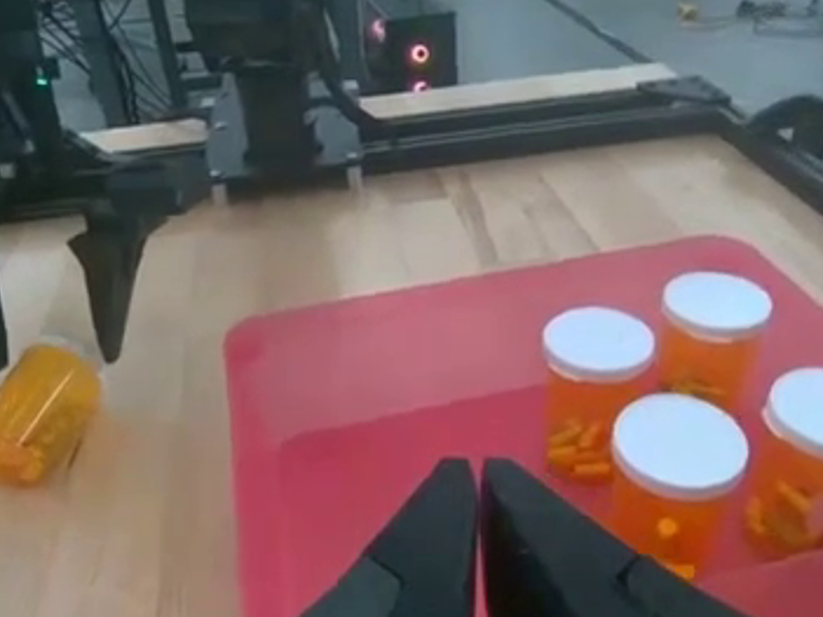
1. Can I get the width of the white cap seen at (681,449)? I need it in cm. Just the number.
4.7
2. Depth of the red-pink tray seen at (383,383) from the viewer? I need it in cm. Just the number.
36.9
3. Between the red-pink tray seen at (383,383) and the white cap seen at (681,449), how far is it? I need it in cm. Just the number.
15.3
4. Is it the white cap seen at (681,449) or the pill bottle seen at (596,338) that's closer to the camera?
white cap
